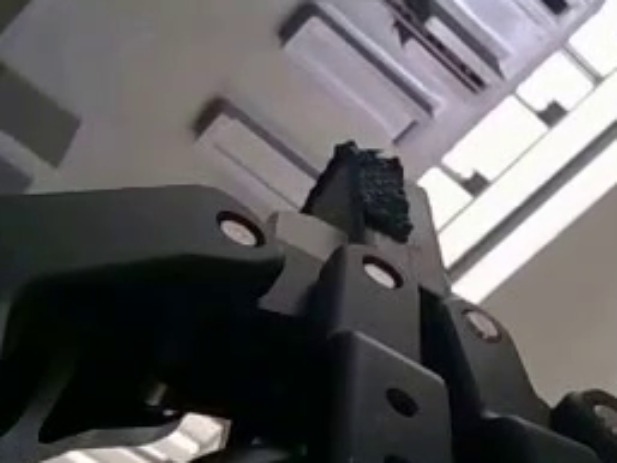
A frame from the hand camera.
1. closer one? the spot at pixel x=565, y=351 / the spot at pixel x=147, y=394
the spot at pixel x=147, y=394
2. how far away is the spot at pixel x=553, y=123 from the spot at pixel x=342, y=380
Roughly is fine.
28 cm
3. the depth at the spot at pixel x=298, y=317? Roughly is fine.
11 cm
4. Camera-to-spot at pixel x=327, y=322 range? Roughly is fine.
10 cm
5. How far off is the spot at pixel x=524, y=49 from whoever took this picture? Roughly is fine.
32 cm
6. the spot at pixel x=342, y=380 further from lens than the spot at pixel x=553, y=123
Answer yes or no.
no
